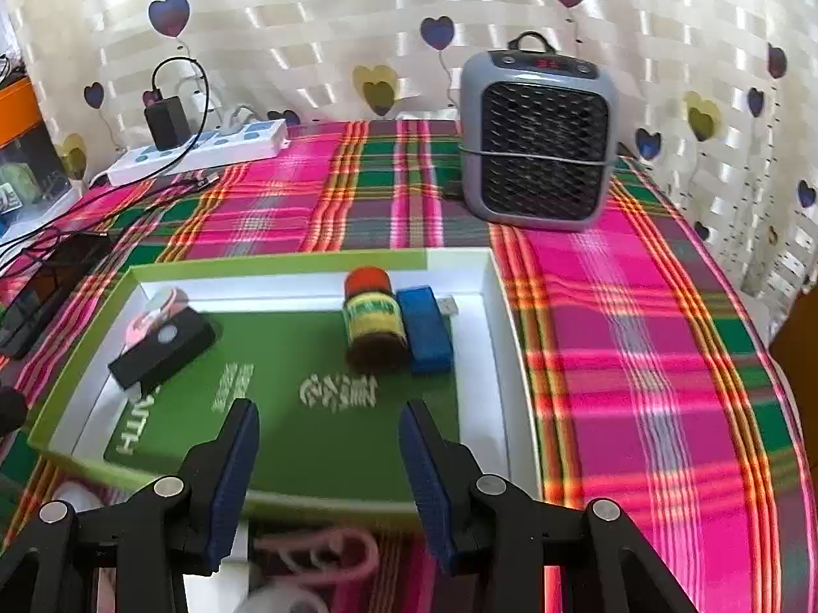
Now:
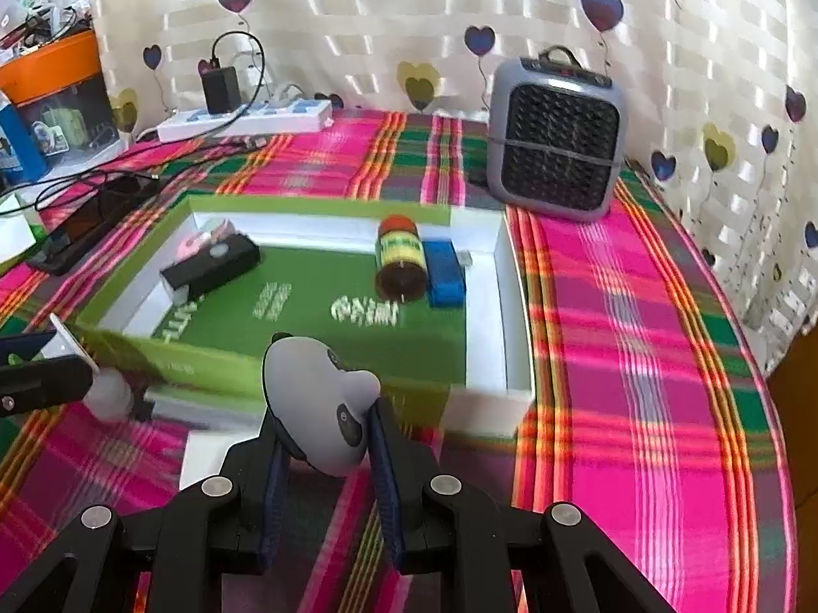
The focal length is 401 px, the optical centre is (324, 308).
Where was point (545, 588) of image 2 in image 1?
on the gripper
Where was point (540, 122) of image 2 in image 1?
[519, 126]
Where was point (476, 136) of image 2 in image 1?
[446, 138]
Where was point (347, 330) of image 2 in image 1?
[319, 417]
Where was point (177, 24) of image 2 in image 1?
[114, 57]
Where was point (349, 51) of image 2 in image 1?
[297, 63]
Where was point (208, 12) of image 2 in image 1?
[145, 40]
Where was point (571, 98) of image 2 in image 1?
[553, 94]
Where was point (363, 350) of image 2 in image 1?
[340, 439]
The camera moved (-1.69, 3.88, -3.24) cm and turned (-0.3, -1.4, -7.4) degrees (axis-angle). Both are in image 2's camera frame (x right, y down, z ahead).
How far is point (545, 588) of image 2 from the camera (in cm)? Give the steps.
In image 1: it moves with the camera, so can't triangulate
Depth by eye ≈ 5.3 cm
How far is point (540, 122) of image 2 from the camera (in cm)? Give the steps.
In image 1: (519, 126)
Lens distortion: too large to triangulate
Depth by eye ≈ 24.9 cm
